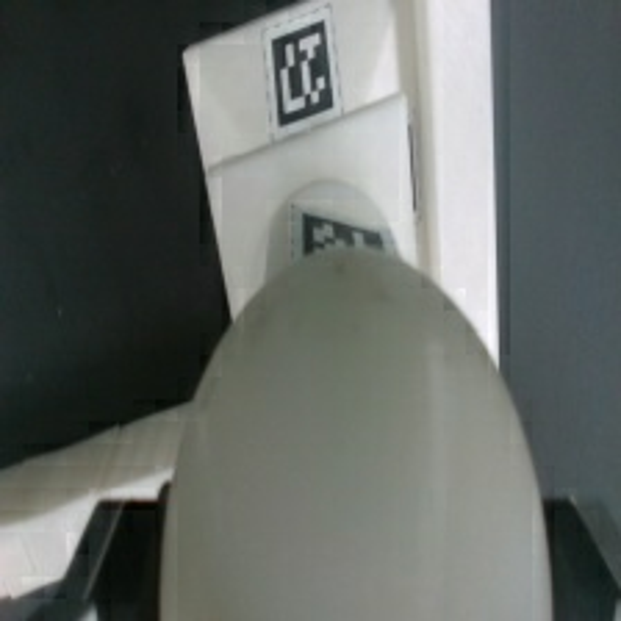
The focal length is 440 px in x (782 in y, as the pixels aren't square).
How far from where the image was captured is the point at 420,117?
16.7cm

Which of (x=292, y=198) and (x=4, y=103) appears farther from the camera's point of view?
(x=4, y=103)

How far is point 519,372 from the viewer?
0.687 feet

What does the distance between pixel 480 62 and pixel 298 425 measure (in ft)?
0.376

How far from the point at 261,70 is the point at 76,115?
0.079 meters

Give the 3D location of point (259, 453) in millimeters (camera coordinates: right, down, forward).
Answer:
(-9, 13, 70)

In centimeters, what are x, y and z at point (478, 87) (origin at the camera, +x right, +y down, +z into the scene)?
(5.6, -4.2, 15.2)

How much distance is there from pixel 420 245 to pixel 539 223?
5.6cm

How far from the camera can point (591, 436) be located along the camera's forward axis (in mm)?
218

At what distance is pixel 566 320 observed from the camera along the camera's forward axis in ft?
0.668

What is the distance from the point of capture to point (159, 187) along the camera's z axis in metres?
0.186

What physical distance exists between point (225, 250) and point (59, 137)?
10.3 centimetres

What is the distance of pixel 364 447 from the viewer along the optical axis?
6.9cm

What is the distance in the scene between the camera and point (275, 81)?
162 mm

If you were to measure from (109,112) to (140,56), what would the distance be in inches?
0.74

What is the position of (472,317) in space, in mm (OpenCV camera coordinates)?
(62, 3, 171)

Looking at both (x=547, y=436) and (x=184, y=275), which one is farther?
(x=547, y=436)

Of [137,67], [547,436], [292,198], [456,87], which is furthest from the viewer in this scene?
[547,436]

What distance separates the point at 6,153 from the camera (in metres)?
0.182

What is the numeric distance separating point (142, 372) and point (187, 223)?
0.159ft

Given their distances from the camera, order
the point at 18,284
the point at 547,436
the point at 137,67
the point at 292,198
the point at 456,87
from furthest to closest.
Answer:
the point at 547,436
the point at 18,284
the point at 137,67
the point at 456,87
the point at 292,198

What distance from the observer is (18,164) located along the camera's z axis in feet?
0.601

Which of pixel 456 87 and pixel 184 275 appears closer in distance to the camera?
pixel 456 87
